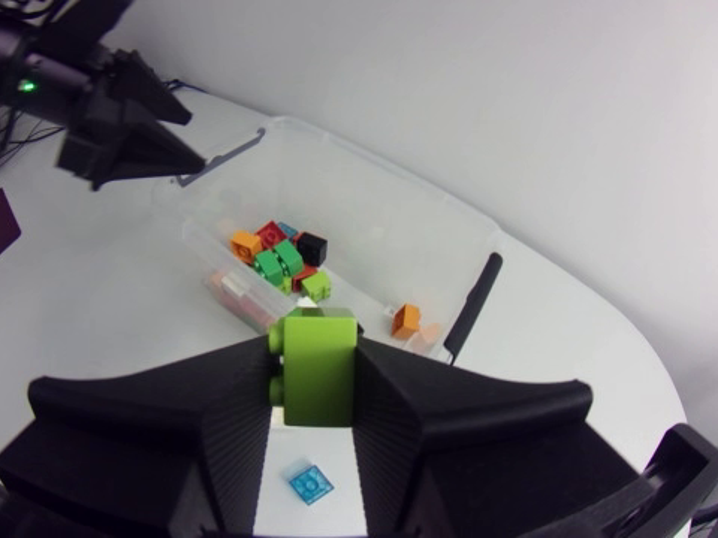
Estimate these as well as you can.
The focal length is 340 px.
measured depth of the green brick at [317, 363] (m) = 0.09
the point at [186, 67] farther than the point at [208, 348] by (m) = 0.36
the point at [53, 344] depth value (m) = 0.30
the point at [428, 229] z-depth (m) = 0.33
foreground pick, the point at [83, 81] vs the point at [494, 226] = point at [83, 81]
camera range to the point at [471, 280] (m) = 0.28
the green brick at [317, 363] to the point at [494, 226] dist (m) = 0.25
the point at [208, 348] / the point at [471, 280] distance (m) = 0.29
